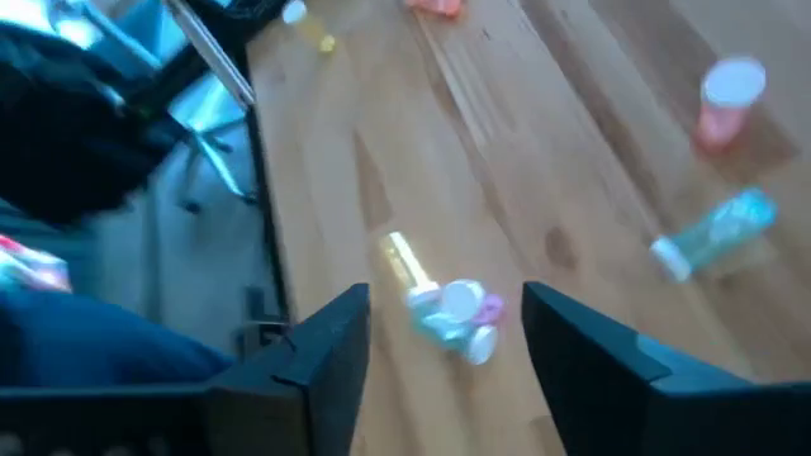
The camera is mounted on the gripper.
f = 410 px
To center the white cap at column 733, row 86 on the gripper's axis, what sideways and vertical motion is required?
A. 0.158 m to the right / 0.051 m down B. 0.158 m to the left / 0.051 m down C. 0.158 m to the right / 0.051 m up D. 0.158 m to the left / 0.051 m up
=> C
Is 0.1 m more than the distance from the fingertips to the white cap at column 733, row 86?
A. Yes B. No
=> B
